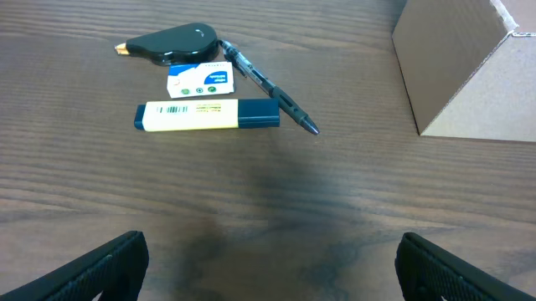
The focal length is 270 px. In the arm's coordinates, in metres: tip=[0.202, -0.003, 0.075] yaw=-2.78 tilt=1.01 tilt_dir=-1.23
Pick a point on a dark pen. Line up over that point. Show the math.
Dark pen: at (235, 58)
Going straight down, the gripper lands at: (263, 278)
Error right in the picture ≈ -0.031 m
Error up in the picture ≈ 0.190 m
Picture right, in the arm's axes = (cos(yaw), sin(yaw)) = (cos(-2.78), sin(-2.78)) = (-0.935, -0.354)
Picture up, in the arm's axes = (-sin(yaw), cos(yaw)) = (0.354, -0.935)
Move = error right × picture right + error up × picture up = -0.031 × (-0.935, -0.354) + 0.190 × (0.354, -0.935) = (0.096, -0.167) m
Target = tip + move = (0.202, -0.003) + (0.096, -0.167) = (0.298, -0.170) m
Length of the move = √(0.096² + (-0.167)²) = 0.193 m
Already lined up (within 0.02 m)? 0.193 ≥ 0.02, so no
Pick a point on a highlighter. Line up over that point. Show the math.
Highlighter: at (182, 115)
Going straight down, the gripper lands at: (263, 278)
Error right in the picture ≈ -0.067 m
Error up in the picture ≈ 0.115 m
Picture right, in the arm's axes = (cos(yaw), sin(yaw)) = (cos(-2.78), sin(-2.78)) = (-0.935, -0.354)
Picture up, in the arm's axes = (-sin(yaw), cos(yaw)) = (0.354, -0.935)
Move = error right × picture right + error up × picture up = -0.067 × (-0.935, -0.354) + 0.115 × (0.354, -0.935) = (0.103, -0.084) m
Target = tip + move = (0.202, -0.003) + (0.103, -0.084) = (0.305, -0.087) m
Length of the move = √(0.103² + (-0.084)²) = 0.133 m
Already lined up (within 0.02 m)? 0.133 ≥ 0.02, so no
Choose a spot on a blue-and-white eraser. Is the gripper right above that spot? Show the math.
Blue-and-white eraser: at (196, 79)
Going straight down, the gripper lands at: (263, 278)
Error right in the picture ≈ -0.061 m
Error up in the picture ≈ 0.152 m
Picture right, in the arm's axes = (cos(yaw), sin(yaw)) = (cos(-2.78), sin(-2.78)) = (-0.935, -0.354)
Picture up, in the arm's axes = (-sin(yaw), cos(yaw)) = (0.354, -0.935)
Move = error right × picture right + error up × picture up = -0.061 × (-0.935, -0.354) + 0.152 × (0.354, -0.935) = (0.111, -0.121) m
Target = tip + move = (0.202, -0.003) + (0.111, -0.121) = (0.313, -0.124) m
Length of the move = √(0.111² + (-0.121)²) = 0.164 m
Lined up (within 0.02 m)? 0.164 ≥ 0.02, so no
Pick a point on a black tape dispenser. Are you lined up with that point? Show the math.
Black tape dispenser: at (182, 44)
Going straight down, the gripper lands at: (263, 278)
Error right in the picture ≈ -0.080 m
Error up in the picture ≈ 0.196 m
Picture right, in the arm's axes = (cos(yaw), sin(yaw)) = (cos(-2.78), sin(-2.78)) = (-0.935, -0.354)
Picture up, in the arm's axes = (-sin(yaw), cos(yaw)) = (0.354, -0.935)
Move = error right × picture right + error up × picture up = -0.080 × (-0.935, -0.354) + 0.196 × (0.354, -0.935) = (0.144, -0.155) m
Target = tip + move = (0.202, -0.003) + (0.144, -0.155) = (0.346, -0.158) m
Length of the move = √(0.144² + (-0.155)²) = 0.212 m
Lined up (within 0.02 m)? 0.212 ≥ 0.02, so no
